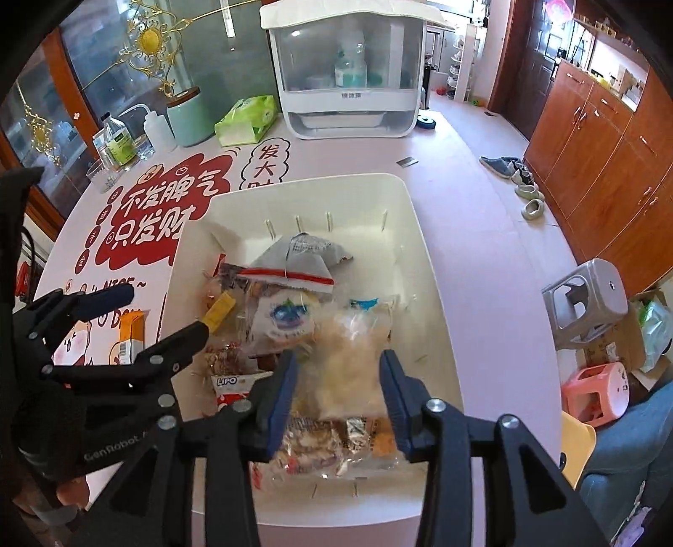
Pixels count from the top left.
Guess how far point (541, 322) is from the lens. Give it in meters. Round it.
0.26
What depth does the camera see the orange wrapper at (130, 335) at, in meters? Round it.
0.26
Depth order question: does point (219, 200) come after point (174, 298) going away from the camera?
yes
